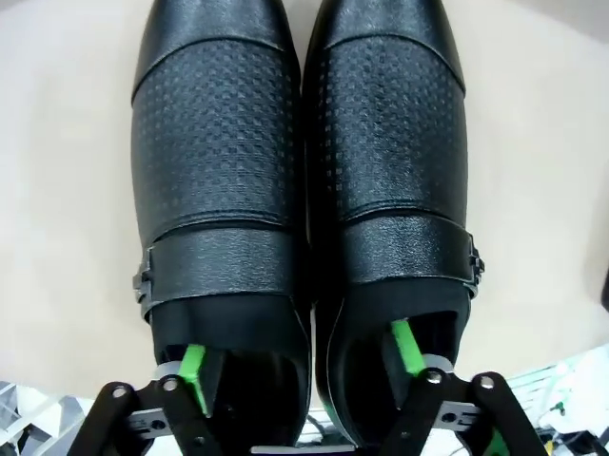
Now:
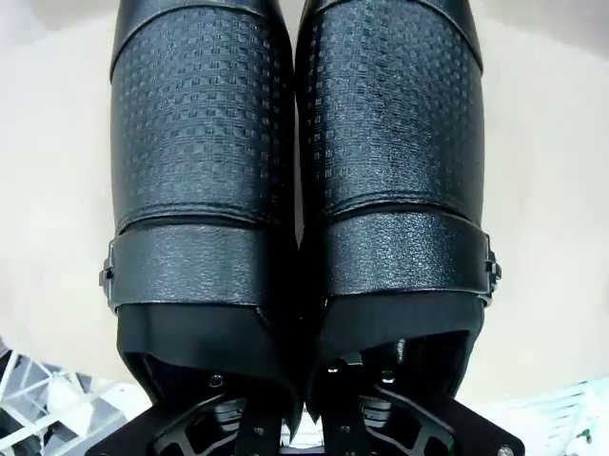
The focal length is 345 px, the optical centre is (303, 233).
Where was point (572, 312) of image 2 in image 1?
[546, 294]
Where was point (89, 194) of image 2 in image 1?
[11, 198]
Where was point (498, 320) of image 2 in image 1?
hidden
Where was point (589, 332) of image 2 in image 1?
[563, 314]
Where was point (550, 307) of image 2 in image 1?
[523, 291]
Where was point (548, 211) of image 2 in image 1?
[521, 190]
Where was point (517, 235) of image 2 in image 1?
[486, 217]
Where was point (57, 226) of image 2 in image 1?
out of view
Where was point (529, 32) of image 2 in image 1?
out of view
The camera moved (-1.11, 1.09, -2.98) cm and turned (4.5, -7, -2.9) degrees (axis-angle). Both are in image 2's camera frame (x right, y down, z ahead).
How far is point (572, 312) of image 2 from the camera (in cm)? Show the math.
In image 1: (546, 294)
Lens distortion: too large to triangulate
Estimated depth ≈ 24.6 cm
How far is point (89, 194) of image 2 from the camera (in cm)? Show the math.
In image 1: (11, 198)
Lens distortion: too large to triangulate
Estimated depth ≈ 22.4 cm
